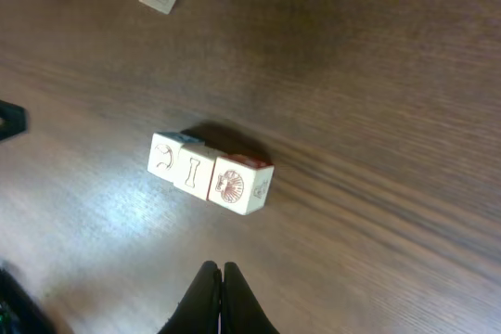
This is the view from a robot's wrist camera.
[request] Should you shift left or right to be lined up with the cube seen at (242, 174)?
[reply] Right
